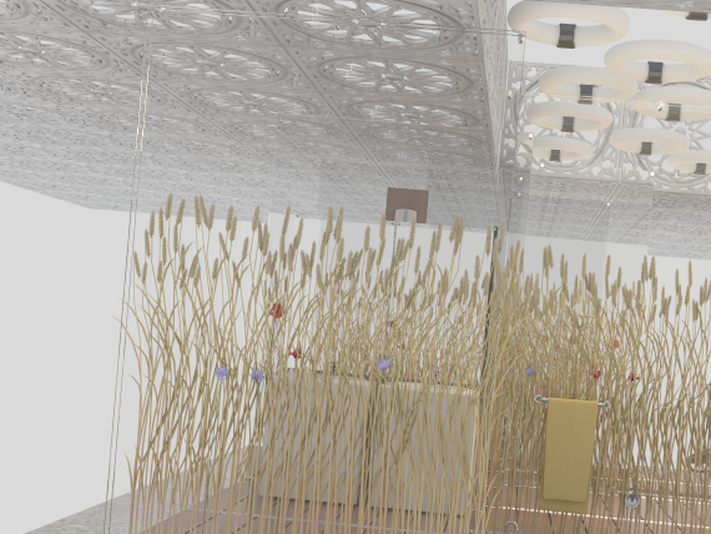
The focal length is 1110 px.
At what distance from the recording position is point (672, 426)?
6.19 metres

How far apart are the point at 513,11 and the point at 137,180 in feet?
7.98

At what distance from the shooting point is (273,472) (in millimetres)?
5236

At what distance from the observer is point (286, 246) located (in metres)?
5.30

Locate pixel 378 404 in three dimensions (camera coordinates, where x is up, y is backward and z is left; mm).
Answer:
(-648, -5185, -108)

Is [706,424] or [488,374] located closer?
[488,374]

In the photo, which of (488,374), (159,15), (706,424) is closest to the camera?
(488,374)

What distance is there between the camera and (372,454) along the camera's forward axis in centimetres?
517

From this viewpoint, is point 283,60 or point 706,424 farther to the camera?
point 706,424

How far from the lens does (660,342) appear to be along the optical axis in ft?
20.4

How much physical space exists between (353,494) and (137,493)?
1038mm

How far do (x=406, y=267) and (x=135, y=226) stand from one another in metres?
1.31

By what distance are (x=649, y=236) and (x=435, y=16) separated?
1750 mm

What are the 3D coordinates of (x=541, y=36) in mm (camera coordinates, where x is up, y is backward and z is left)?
(1394, -6761, -1134)

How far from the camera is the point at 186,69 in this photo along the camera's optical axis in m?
5.42

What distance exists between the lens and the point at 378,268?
523 centimetres

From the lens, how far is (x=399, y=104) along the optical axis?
207 inches

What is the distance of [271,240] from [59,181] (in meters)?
11.2

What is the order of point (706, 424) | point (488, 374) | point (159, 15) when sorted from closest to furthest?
point (488, 374) → point (159, 15) → point (706, 424)

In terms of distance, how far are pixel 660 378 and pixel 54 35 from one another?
4.25 meters

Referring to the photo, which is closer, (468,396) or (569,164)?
(468,396)

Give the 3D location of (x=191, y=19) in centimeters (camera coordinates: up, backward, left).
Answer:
(117, -543, 77)

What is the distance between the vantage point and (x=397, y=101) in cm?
526
